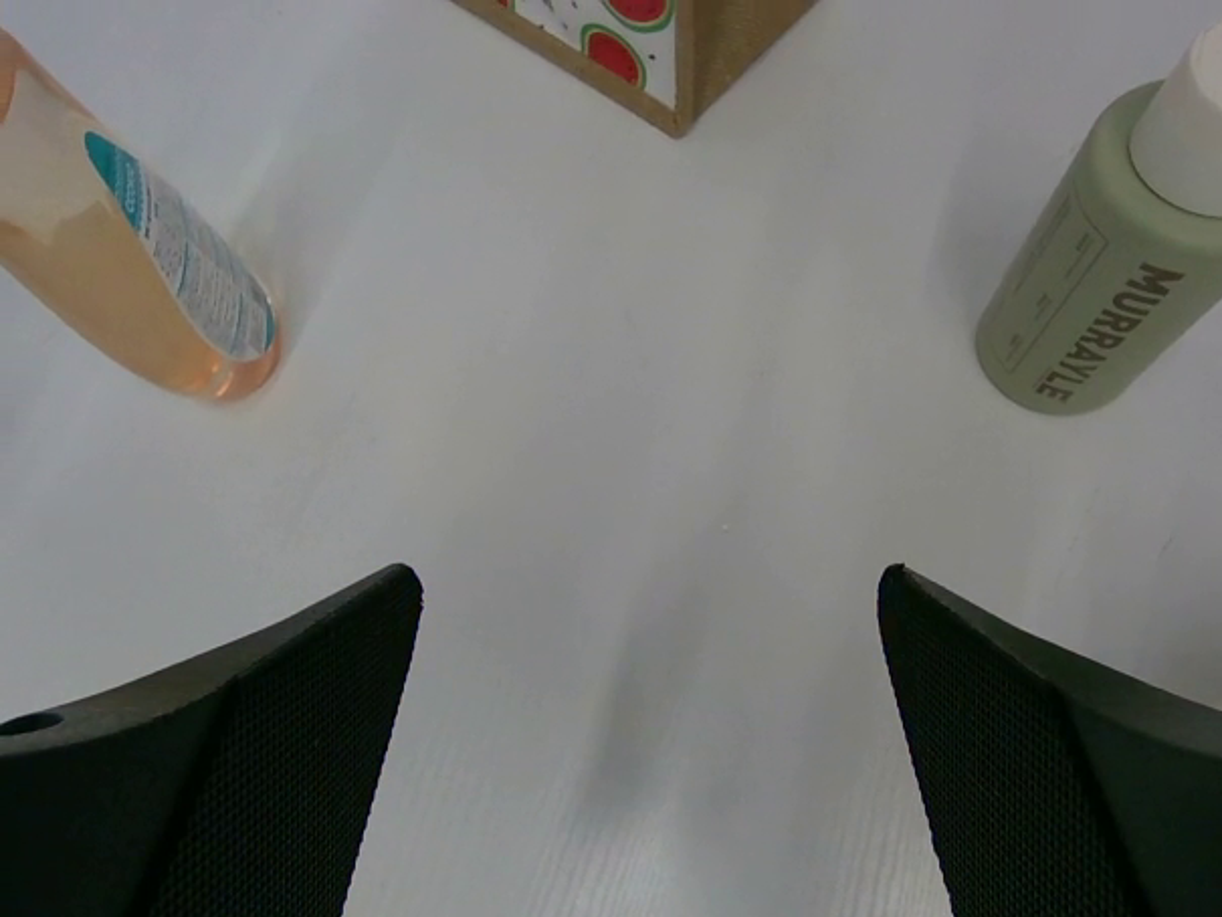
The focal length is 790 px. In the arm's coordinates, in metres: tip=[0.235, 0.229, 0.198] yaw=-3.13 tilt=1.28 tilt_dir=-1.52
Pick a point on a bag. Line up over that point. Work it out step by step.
Bag: pixel (667, 59)
Going straight down, the gripper lands at: (706, 701)
Gap right in the image ≈ -0.009 m
Gap up in the image ≈ 0.300 m
Image right, in the arm's axes = (cos(yaw), sin(yaw)) = (cos(-3.13), sin(-3.13)) = (-1.000, -0.012)
Image up, in the arm's axes = (-sin(yaw), cos(yaw)) = (0.012, -1.000)
Move = gap right * image right + gap up * image up = -0.009 * (-1.000, -0.012) + 0.300 * (0.012, -1.000) = (0.013, -0.300) m
Target = tip + move = (0.235, 0.229) + (0.013, -0.300) = (0.248, -0.071) m
Distance to move = sqrt(0.013^2 + (-0.300)^2) = 0.300 m
Already lined up (within 0.02 m)? 0.300 >= 0.02, so no
